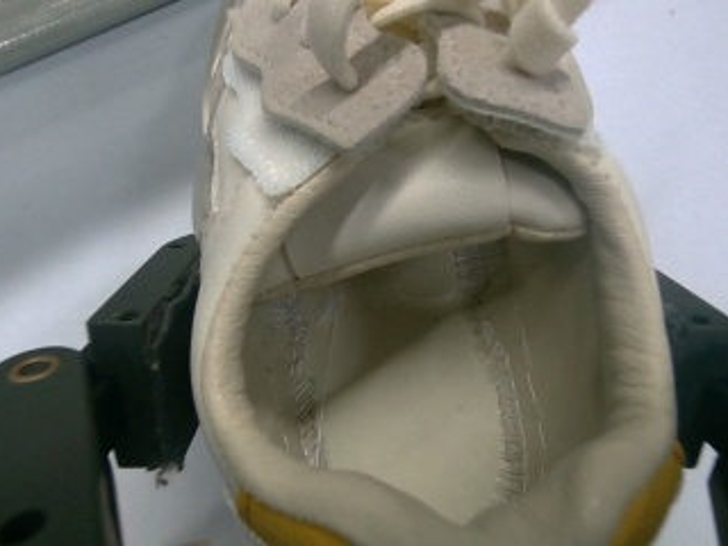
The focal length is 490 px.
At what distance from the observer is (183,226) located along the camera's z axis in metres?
0.13

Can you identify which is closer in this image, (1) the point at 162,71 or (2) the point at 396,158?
(2) the point at 396,158

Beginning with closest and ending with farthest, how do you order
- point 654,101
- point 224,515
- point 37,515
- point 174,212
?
point 37,515 → point 224,515 → point 174,212 → point 654,101

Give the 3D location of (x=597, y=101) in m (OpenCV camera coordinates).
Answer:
(0.070, -0.052, 0.149)

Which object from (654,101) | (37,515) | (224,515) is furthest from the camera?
(654,101)

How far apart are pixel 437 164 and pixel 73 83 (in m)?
0.13

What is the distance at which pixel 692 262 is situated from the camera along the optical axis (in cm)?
13.2

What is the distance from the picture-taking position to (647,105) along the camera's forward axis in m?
0.15

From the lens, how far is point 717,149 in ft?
0.48

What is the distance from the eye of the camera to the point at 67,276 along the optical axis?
0.12 meters

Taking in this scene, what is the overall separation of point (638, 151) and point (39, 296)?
0.17 metres

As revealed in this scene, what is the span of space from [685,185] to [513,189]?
0.10 m

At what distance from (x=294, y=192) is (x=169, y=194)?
0.271 feet

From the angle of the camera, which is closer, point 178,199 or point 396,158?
point 396,158

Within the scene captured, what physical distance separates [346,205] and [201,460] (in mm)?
75

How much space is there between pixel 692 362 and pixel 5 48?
183mm

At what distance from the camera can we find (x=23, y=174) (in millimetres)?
131

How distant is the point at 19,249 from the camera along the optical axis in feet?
0.41

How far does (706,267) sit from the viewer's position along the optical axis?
13.2 cm

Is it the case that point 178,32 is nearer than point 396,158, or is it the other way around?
point 396,158

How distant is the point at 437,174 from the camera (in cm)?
6.5

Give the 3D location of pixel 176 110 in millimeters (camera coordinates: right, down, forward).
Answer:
(-54, -47, 141)

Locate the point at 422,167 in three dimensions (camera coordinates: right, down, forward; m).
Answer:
(0.008, -0.014, 0.065)
